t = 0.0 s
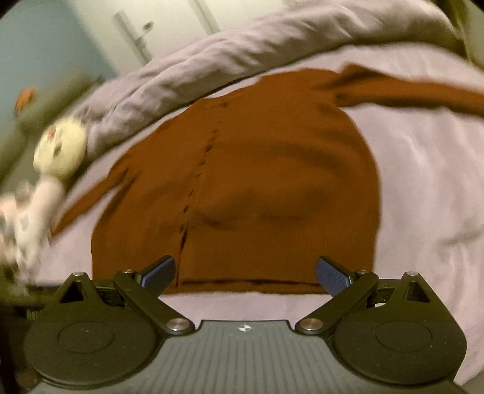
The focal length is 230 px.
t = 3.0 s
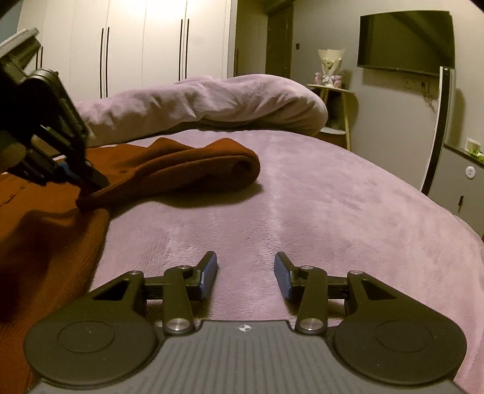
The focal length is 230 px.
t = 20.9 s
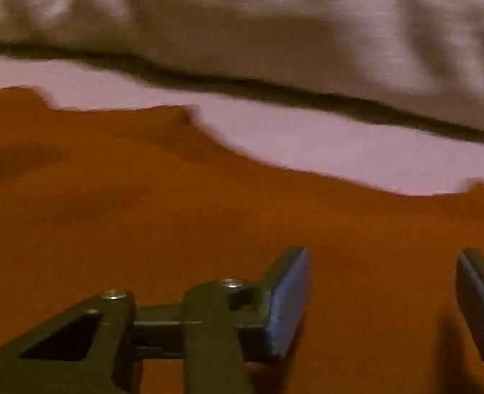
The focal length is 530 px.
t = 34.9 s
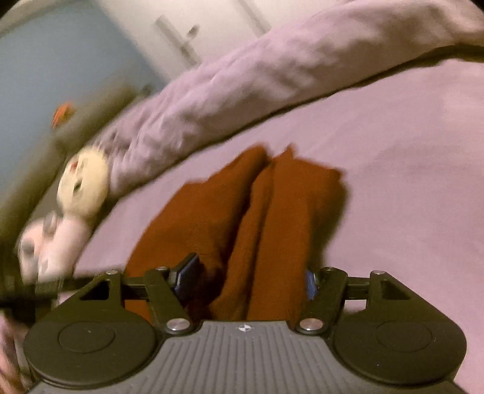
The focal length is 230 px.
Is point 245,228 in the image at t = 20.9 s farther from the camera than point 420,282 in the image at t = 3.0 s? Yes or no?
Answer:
yes
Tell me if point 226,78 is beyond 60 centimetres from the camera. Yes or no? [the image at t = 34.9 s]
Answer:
no
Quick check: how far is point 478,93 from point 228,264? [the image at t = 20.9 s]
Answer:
18.7 centimetres
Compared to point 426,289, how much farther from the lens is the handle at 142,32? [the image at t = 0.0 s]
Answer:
157.6 centimetres
